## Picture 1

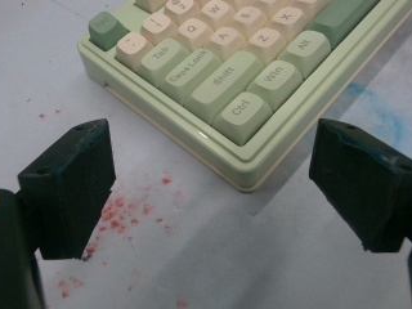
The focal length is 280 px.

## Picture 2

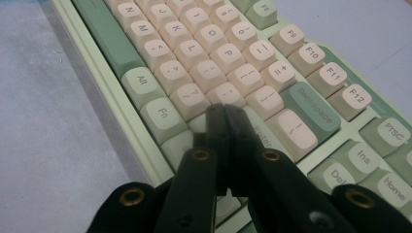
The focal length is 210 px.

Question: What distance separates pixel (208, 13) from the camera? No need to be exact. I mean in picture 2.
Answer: I'd estimate 15 cm.

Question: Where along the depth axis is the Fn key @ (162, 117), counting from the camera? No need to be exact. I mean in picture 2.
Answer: The Fn key @ (162, 117) sits about 11 cm away.

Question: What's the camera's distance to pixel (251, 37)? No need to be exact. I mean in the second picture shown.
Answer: It's roughly 14 cm from the lens.

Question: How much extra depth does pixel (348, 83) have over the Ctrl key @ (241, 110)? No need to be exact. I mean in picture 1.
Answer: Roughly 3 cm.

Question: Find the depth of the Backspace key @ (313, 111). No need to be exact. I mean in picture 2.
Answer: About 12 cm from the camera.

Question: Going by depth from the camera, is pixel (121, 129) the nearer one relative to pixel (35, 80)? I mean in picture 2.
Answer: yep

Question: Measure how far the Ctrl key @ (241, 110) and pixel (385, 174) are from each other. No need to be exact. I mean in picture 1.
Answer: Close to 6 cm.

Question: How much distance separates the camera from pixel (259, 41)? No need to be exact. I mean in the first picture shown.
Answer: It's 14 cm away.

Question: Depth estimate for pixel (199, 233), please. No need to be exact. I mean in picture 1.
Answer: That's 13 cm.

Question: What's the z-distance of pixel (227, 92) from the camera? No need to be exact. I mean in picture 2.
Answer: Roughly 12 cm.

